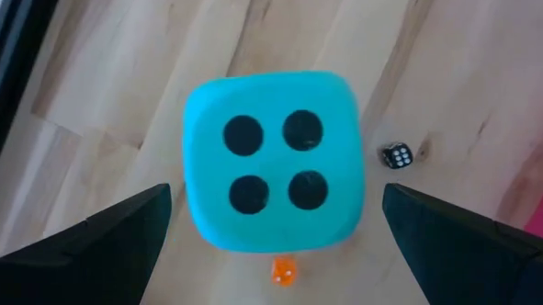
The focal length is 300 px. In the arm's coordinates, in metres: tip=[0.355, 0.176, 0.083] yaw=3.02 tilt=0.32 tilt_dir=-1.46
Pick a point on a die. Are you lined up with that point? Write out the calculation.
Die: at (272, 149)
Where the gripper would land: (278, 185)
Offset right in the picture ~ -0.003 m
Offset up in the picture ~ 0.016 m
Picture right, in the arm's axes = (cos(yaw), sin(yaw)) = (cos(3.02), sin(3.02)) = (-0.993, 0.121)
Picture up, in the arm's axes = (-sin(yaw), cos(yaw)) = (-0.121, -0.993)
Move = offset right * picture right + offset up * picture up = -0.003 * (-0.993, 0.121) + 0.016 * (-0.121, -0.993) = (0.001, -0.016) m
Target = tip + move = (0.355, 0.176) + (0.001, -0.016) = (0.356, 0.160) m
Distance to move = sqrt(0.001**2 + (-0.016)**2) = 0.016 m
Lined up (within 0.02 m)? 0.016 < 0.02, so yes
